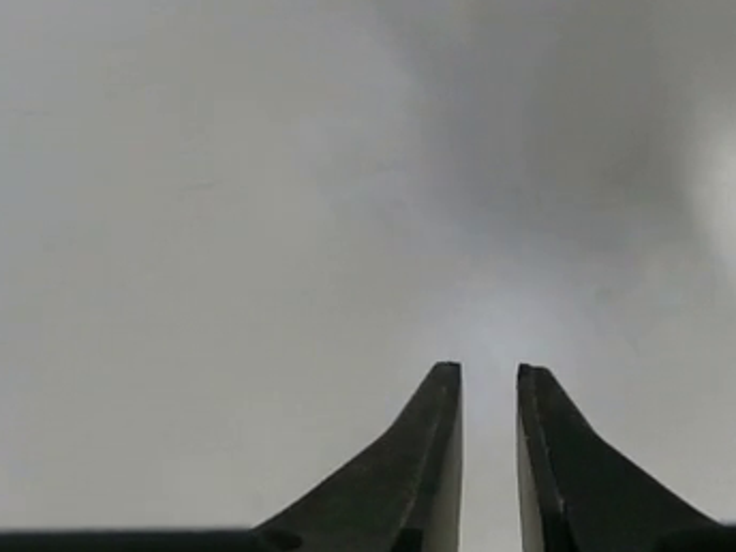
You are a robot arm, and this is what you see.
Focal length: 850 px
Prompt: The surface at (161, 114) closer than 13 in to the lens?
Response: yes

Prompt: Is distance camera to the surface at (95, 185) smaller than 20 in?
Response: yes

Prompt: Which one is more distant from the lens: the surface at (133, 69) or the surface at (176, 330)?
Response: surface at (176, 330)

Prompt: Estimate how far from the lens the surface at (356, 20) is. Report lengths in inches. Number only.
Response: 6.9

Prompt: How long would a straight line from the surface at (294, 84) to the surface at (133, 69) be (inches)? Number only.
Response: 1.5

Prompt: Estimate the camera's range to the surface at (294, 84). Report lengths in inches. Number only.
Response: 7.3

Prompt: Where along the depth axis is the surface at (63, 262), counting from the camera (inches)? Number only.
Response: 9.0

